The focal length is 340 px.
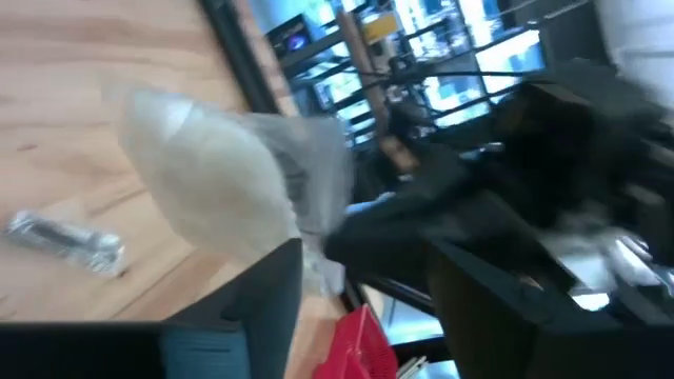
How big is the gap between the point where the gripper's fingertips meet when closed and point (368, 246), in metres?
0.03

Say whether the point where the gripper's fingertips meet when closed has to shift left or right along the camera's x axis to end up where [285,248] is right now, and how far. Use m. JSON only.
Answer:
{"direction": "left", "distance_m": 0.025}

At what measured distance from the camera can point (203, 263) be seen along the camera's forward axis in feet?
1.21

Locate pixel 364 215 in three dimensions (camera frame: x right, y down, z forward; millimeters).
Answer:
(11, 10, 148)

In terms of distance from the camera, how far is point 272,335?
0.07 m

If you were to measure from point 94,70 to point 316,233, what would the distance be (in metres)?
0.32

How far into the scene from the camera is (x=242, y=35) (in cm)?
57.2

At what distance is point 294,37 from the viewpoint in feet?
7.34

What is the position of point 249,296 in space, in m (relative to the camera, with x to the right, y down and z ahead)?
(-0.017, 0.020, 0.066)

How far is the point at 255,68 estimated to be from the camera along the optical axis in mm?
583

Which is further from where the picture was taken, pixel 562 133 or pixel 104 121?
pixel 104 121

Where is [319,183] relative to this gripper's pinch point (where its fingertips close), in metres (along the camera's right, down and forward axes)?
(-0.018, -0.023, 0.026)

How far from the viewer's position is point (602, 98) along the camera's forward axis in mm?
138

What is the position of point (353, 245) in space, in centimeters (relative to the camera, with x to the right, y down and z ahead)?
(0.6, 2.2, 14.2)

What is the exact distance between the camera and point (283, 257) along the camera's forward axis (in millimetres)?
87

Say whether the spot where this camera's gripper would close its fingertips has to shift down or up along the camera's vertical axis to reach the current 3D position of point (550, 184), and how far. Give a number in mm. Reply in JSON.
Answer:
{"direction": "up", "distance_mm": 23}

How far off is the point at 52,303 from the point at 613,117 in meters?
0.34

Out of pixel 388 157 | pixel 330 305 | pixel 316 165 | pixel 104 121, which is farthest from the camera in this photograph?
pixel 330 305

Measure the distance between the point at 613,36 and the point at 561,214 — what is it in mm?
4789

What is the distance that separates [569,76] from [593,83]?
0.01m

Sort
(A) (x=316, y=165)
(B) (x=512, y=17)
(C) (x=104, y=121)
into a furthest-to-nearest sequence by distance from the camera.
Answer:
(B) (x=512, y=17) → (C) (x=104, y=121) → (A) (x=316, y=165)

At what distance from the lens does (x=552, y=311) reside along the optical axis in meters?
0.06

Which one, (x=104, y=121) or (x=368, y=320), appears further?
(x=368, y=320)

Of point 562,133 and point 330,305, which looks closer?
point 562,133

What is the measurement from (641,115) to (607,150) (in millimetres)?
17

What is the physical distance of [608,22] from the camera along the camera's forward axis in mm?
3621

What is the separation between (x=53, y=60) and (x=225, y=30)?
29.3 cm
